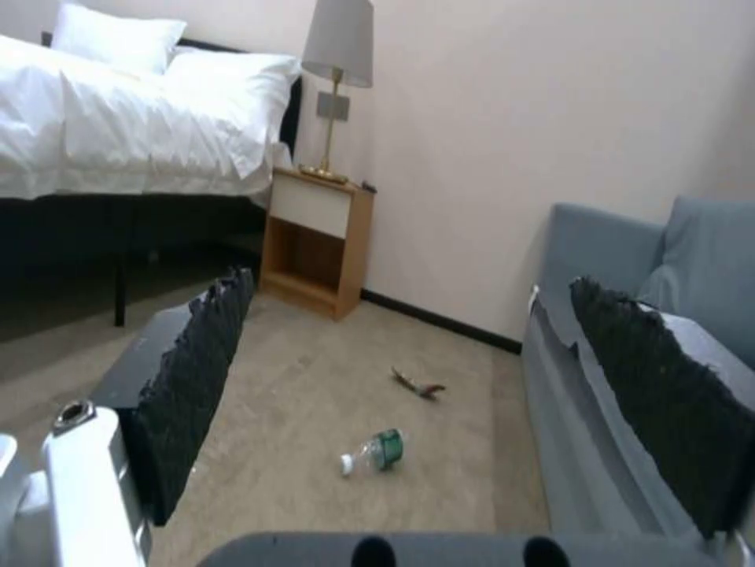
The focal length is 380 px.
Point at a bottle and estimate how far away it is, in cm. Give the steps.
Position in the image: (376, 451)
Edges: (343, 475), (402, 439)
Apparent size = sqrt((402 - 343)**2 + (475 - 439)**2) = 69 px
Real size ~ 15.3 cm
Distance = focal length * real size / apparent size = 380 * 15.3 / 69 = 84.3 cm
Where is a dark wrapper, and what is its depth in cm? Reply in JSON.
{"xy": [419, 386], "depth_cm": 126.3}
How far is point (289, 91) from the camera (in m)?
1.941
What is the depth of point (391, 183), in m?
1.949
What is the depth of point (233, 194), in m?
1.459
